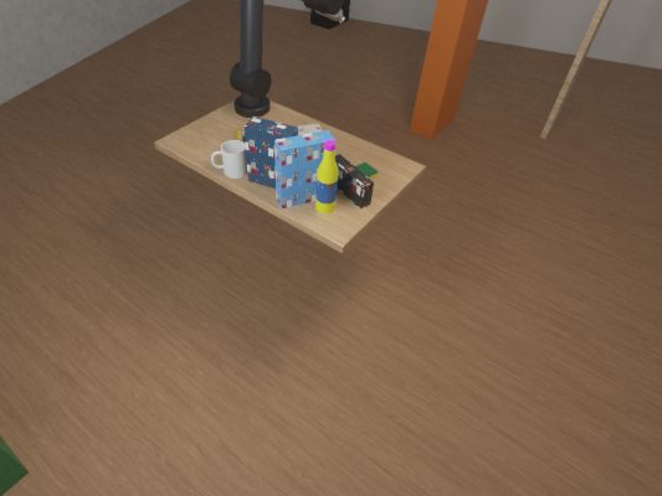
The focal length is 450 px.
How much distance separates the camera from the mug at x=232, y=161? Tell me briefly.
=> 141 centimetres, roughly.
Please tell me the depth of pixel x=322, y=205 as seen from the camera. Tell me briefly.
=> Looks like 134 centimetres.
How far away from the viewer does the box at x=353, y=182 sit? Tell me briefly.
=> 136 centimetres.
